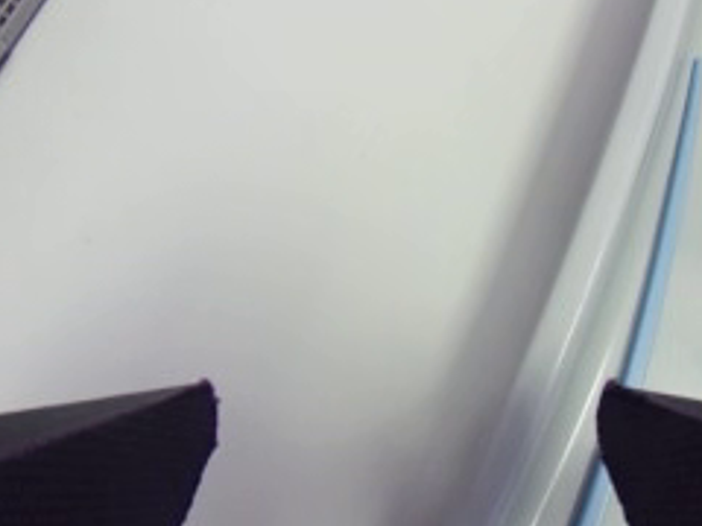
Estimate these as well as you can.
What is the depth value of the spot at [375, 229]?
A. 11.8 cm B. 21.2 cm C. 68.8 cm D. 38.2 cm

B. 21.2 cm

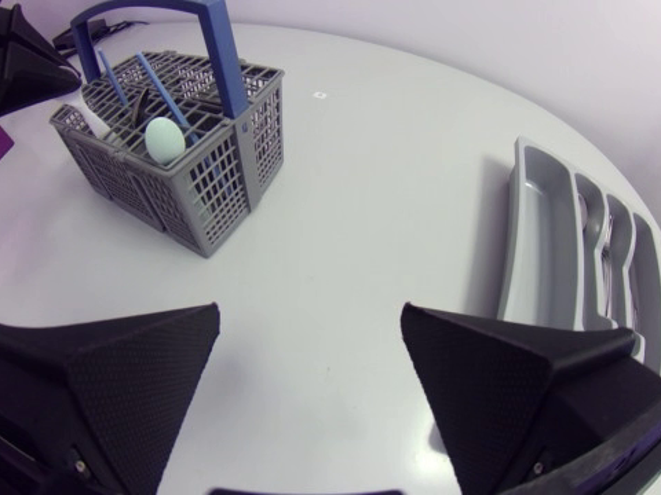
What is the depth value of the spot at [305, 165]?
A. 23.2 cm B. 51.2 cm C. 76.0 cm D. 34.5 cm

D. 34.5 cm

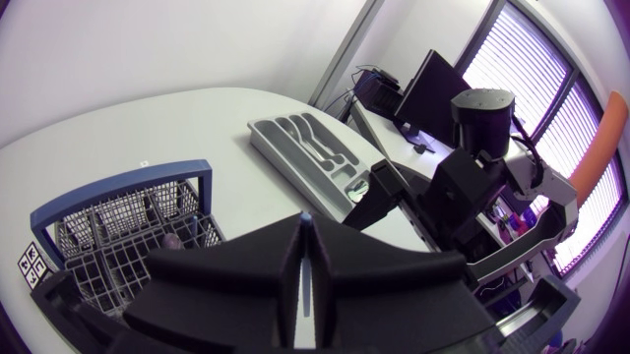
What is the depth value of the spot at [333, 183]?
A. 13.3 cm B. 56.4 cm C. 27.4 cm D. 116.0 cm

B. 56.4 cm

